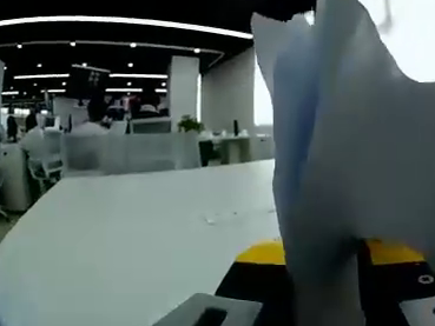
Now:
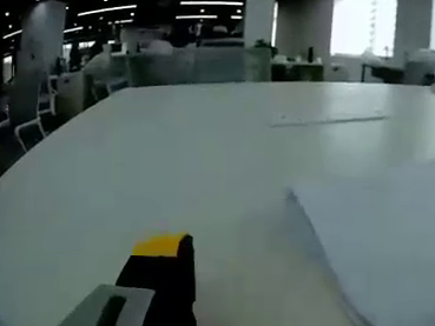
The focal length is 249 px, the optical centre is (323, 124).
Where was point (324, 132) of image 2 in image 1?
[259, 224]
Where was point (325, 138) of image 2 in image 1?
[261, 230]
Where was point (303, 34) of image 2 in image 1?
[227, 106]
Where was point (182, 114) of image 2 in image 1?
[126, 214]
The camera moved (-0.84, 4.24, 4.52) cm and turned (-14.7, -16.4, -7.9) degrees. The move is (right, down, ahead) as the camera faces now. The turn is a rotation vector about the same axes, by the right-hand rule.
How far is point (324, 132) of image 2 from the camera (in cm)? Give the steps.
Same point in image 1: (259, 224)
Lens distortion: too large to triangulate
Estimated depth ≈ 39.5 cm
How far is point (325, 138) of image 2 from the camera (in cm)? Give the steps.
Same point in image 1: (261, 230)
Lens distortion: too large to triangulate
Estimated depth ≈ 37.0 cm
